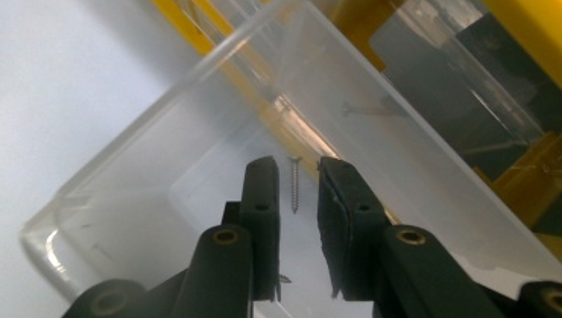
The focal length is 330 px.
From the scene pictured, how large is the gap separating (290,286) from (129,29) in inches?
12.91

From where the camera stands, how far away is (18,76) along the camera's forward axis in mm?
338

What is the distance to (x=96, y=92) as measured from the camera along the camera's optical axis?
345 mm

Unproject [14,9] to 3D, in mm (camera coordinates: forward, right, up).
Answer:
(342, -286, 160)

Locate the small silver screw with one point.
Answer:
(295, 184)

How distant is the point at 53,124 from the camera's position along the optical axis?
0.338m

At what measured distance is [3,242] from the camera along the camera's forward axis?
0.325m

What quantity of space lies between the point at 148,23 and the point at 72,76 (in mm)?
99

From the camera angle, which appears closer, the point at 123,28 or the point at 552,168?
the point at 552,168

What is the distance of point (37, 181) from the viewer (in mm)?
333

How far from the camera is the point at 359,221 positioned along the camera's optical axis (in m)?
0.077

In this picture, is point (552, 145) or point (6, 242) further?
point (6, 242)

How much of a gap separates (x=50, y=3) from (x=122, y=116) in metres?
0.146

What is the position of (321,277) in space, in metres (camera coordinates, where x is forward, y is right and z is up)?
(0.354, 0.043, -0.127)

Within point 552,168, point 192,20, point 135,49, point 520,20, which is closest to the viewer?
point 520,20

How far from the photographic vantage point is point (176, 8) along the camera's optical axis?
334mm

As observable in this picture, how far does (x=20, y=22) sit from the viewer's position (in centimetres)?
34.2
